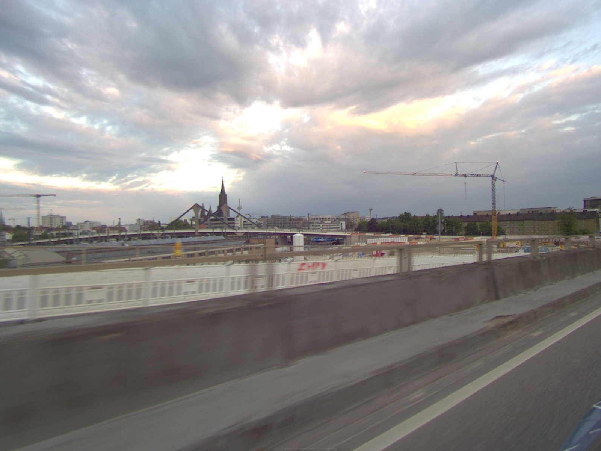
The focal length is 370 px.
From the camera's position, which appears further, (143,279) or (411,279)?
(411,279)

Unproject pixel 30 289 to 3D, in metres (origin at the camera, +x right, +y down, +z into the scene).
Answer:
(-5.30, 1.20, 7.42)

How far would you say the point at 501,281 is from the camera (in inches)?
256

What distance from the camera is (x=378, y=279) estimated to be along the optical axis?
14.9m

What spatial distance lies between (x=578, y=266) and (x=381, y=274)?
6.87m

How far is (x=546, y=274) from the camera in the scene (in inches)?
307

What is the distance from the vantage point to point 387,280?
1532 cm

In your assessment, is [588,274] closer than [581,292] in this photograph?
No

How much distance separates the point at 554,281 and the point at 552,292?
133 cm

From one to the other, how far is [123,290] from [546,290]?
28.6 feet

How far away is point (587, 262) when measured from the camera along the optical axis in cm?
973

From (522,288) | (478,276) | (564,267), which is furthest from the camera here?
(564,267)

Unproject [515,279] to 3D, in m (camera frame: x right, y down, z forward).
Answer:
(3.95, 0.94, 6.80)

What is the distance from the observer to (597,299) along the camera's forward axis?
7.23m

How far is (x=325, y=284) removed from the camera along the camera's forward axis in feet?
42.2

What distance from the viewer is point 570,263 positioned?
8895 mm

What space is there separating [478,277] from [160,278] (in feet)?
22.9

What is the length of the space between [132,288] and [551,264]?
942 cm

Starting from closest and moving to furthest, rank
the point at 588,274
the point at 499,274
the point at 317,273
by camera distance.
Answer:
the point at 499,274 < the point at 588,274 < the point at 317,273

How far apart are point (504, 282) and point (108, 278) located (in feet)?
26.3

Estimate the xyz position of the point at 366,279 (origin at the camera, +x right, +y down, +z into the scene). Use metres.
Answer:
(2.54, 2.01, 14.33)

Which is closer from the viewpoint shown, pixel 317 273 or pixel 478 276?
pixel 478 276

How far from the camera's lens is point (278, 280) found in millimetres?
11496
